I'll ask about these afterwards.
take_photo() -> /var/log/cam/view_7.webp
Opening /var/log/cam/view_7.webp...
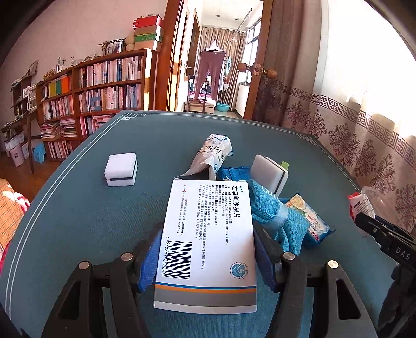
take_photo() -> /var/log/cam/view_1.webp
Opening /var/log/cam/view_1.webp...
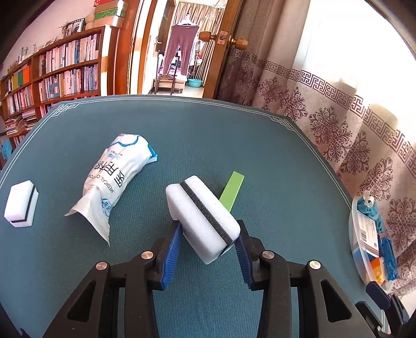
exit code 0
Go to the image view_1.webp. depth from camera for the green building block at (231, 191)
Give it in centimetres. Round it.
16

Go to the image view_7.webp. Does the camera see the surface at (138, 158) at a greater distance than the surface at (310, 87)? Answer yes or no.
No

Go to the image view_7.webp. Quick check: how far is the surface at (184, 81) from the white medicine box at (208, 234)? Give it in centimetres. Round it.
310

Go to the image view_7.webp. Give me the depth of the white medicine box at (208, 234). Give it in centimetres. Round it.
10

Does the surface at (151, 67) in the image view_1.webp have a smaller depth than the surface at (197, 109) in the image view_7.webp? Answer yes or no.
Yes

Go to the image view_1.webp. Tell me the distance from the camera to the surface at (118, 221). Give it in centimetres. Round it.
14

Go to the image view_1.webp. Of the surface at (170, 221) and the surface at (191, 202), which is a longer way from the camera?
surface at (170, 221)

